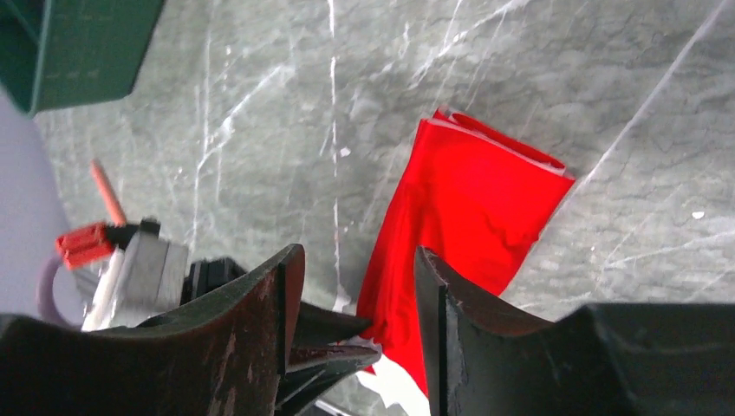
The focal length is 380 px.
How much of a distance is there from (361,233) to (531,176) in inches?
5.25

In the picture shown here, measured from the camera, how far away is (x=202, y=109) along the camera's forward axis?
333mm

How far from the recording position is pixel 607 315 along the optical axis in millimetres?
34

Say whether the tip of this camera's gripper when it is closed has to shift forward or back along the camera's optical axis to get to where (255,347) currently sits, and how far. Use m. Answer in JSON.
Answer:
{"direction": "back", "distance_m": 0.062}

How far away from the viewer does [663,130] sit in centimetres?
17.4

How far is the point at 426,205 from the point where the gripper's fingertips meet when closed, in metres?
0.093

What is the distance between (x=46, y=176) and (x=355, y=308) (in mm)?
532

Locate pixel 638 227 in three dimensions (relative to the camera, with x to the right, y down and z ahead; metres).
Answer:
(0.136, 0.011, 0.192)

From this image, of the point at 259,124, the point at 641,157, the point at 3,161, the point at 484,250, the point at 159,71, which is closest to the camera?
the point at 641,157

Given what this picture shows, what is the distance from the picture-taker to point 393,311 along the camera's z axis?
269 millimetres

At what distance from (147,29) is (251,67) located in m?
0.120

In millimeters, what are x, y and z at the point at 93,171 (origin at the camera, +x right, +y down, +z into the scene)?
(-344, -43, 456)

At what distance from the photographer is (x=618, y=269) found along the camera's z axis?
20.3 cm

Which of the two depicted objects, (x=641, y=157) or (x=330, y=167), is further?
(x=330, y=167)

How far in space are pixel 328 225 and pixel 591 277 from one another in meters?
0.184

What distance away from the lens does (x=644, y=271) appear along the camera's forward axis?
0.645ft

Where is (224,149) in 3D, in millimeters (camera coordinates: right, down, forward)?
(-134, -51, 334)

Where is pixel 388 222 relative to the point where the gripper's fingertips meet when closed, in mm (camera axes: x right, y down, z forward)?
(16, -8, 110)

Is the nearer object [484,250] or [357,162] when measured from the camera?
[484,250]

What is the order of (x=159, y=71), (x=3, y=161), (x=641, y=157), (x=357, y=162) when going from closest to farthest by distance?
(x=641, y=157)
(x=357, y=162)
(x=159, y=71)
(x=3, y=161)

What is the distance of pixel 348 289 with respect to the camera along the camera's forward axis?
31.1 centimetres

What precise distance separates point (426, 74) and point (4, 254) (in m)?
0.643

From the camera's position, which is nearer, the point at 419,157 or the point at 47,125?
the point at 419,157

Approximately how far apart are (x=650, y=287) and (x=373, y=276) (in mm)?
168

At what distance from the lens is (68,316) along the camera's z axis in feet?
2.035

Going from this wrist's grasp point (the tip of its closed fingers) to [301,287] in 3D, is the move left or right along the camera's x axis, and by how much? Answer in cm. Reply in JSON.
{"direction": "left", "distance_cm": 2.2}

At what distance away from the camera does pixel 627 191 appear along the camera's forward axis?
189mm
